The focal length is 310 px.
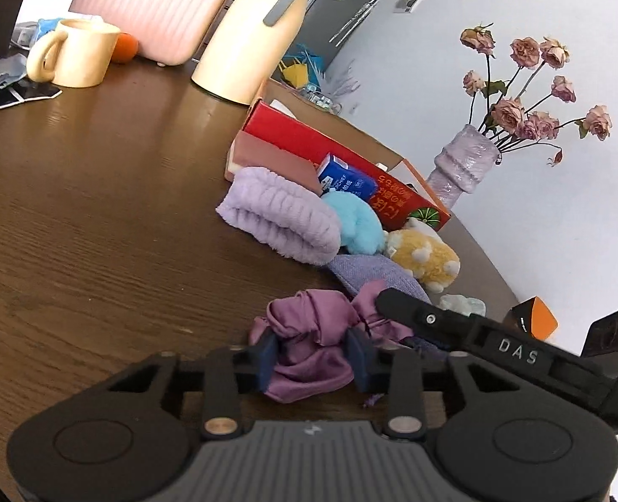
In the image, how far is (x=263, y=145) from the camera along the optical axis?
1.063 feet

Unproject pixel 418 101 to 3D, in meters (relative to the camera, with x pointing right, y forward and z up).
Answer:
(0.524, 1.331, 0.726)

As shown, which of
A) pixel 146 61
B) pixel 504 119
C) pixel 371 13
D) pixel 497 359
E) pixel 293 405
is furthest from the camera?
pixel 371 13

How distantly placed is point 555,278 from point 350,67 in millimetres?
2247

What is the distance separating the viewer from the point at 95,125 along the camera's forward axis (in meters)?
0.237

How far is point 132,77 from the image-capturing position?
364 millimetres

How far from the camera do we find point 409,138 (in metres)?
1.320

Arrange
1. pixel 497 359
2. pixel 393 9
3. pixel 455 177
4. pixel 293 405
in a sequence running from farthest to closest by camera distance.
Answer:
1. pixel 393 9
2. pixel 455 177
3. pixel 293 405
4. pixel 497 359

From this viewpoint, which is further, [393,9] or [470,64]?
[393,9]

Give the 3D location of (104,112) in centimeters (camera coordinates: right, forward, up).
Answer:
(-22.0, 26.3, 15.0)

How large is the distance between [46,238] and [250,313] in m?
0.137

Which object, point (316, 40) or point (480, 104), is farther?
point (316, 40)

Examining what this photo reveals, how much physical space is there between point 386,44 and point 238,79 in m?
1.884

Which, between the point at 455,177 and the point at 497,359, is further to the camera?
the point at 455,177

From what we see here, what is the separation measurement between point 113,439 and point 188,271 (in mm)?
148

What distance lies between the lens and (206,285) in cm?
18.9

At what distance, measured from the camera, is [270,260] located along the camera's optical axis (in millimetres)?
243

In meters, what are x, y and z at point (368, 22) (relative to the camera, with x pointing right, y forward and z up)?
(0.518, 2.243, 2.048)

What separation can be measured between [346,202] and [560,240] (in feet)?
2.115

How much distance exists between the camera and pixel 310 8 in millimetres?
2283

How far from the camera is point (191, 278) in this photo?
0.608 feet

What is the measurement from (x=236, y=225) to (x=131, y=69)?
0.389m

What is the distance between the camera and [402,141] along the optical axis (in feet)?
4.447
